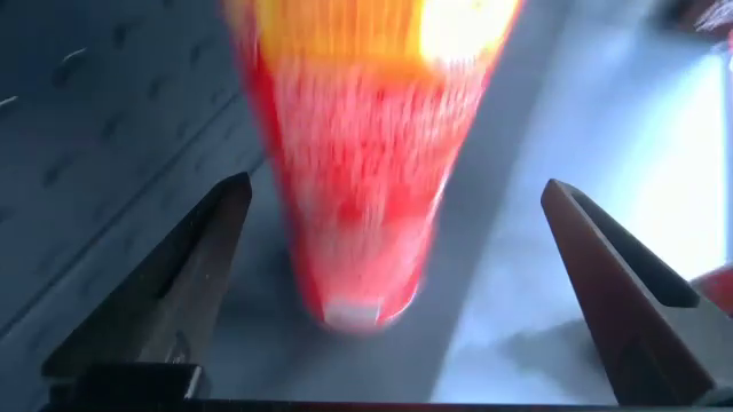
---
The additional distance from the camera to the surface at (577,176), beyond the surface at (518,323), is 0.06 metres.
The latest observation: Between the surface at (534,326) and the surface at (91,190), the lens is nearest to the surface at (91,190).
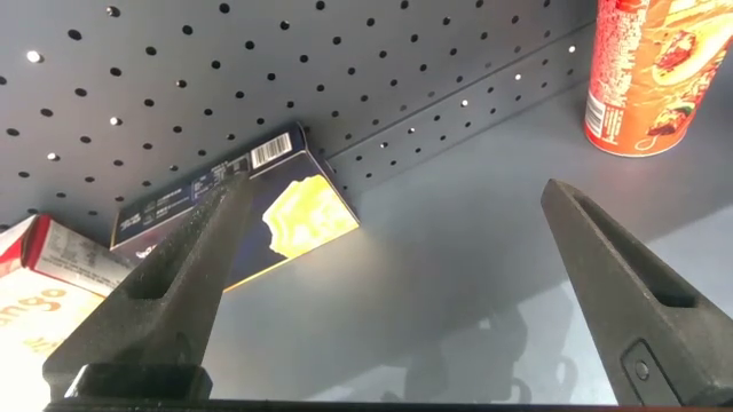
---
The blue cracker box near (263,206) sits 0.28 metres from the camera.
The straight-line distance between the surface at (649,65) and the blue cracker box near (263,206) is 0.27 metres.
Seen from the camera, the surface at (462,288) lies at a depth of 0.28 metres.
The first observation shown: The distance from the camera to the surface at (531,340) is 0.21 metres.
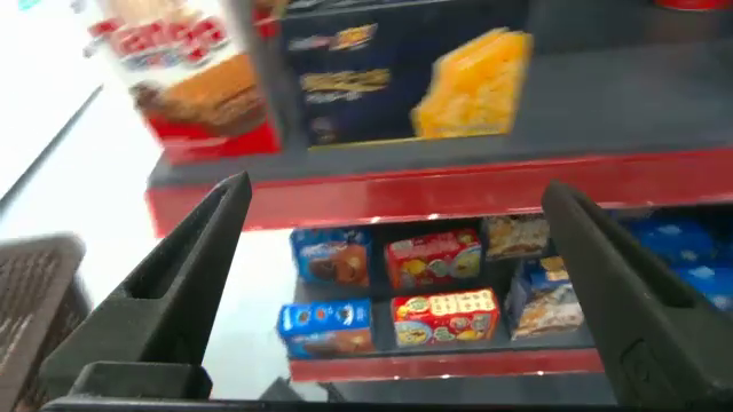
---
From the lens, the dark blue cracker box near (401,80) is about 0.25 metres away.
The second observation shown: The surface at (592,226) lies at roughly 0.10 metres from the camera.
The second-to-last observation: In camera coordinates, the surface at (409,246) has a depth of 0.31 metres.
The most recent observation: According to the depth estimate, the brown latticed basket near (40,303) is 0.30 metres from the camera.
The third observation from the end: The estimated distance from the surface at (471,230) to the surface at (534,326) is 0.07 metres.
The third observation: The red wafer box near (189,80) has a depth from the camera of 0.25 metres.
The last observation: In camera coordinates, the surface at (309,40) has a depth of 0.23 metres.
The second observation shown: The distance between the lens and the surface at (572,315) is 0.25 metres.
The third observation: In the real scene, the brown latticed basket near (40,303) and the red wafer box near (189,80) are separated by 0.22 metres, point to point.
